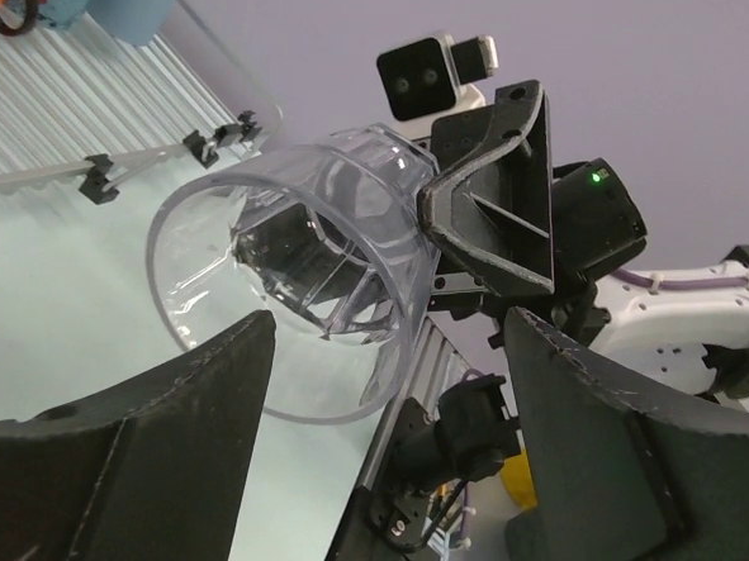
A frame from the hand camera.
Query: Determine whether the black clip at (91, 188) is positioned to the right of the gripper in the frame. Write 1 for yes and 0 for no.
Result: 0
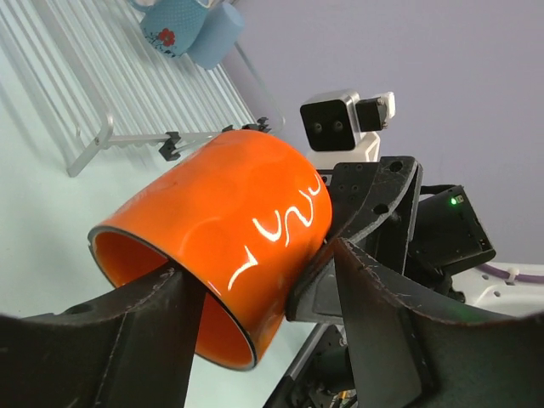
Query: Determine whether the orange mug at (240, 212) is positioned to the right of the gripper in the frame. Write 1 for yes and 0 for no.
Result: 0
